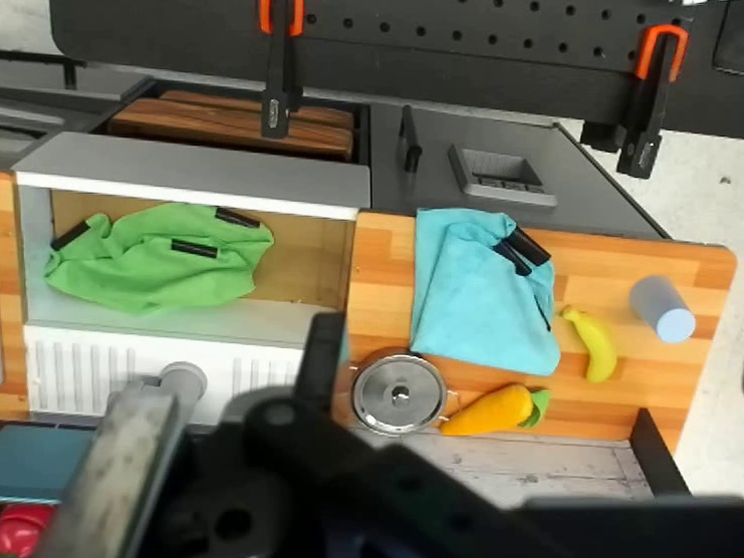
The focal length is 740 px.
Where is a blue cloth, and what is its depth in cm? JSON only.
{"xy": [482, 295], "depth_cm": 73.7}
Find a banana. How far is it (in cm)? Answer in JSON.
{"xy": [593, 346], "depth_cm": 74.9}
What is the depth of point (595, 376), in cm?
76.7
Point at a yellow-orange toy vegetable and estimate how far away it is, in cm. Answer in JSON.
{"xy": [490, 410], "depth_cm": 80.6}
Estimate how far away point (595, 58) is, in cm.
54.1
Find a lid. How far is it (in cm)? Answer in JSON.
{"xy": [399, 391], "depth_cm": 79.0}
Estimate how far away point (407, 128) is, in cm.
99.1
